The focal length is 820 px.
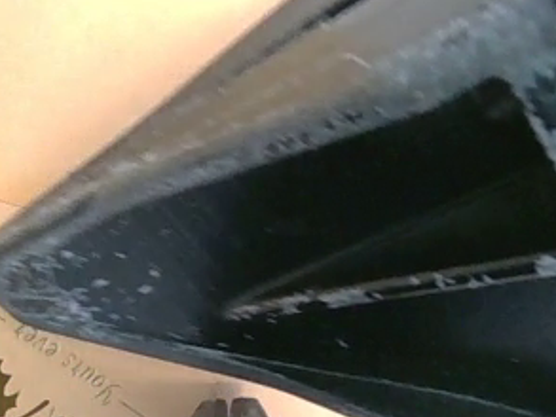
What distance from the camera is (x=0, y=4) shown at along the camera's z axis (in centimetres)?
11.4

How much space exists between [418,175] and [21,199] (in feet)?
0.21

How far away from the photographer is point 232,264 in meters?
0.10

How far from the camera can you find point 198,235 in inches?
3.74

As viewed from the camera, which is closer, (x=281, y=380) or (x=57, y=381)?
(x=281, y=380)

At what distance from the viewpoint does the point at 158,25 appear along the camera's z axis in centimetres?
12.9

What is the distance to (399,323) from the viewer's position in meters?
0.10

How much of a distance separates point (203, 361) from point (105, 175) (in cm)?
2.9

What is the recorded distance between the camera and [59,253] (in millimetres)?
101

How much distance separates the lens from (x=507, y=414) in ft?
0.33

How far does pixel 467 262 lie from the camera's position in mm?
81

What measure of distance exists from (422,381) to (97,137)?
61 mm

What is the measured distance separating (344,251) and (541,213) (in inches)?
0.89

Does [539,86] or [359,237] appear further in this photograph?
[359,237]

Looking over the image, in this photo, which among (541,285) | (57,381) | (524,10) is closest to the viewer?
(524,10)

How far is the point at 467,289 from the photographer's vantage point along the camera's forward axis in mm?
92

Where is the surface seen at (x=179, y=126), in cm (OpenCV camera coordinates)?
(-1.0, -0.9, 8.8)

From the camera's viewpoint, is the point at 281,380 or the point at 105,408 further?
the point at 105,408

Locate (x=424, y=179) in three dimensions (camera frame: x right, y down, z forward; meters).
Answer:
(0.015, -0.003, 0.085)

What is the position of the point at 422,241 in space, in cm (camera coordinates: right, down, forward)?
(1.5, 0.4, 8.6)

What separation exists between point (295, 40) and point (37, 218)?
3.9cm

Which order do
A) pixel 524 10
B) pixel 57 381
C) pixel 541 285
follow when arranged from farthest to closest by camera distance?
pixel 57 381 > pixel 541 285 > pixel 524 10

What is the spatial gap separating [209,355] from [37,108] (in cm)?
4.4
